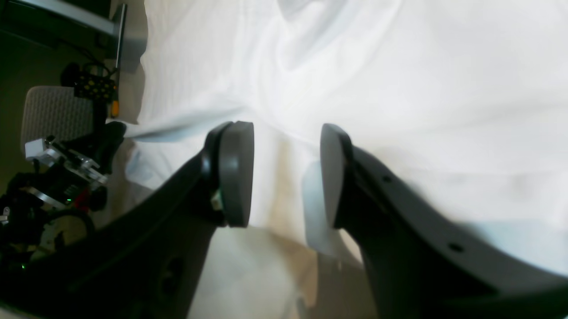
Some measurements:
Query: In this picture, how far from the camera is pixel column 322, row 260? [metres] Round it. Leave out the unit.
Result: 0.16
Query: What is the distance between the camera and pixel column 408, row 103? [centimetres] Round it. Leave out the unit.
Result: 13
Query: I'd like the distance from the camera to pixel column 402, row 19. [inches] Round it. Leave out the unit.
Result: 5
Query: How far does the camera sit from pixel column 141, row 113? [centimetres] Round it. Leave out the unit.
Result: 51
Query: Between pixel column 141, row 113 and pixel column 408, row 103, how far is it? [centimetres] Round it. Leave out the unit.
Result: 53
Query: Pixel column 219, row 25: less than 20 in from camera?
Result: yes
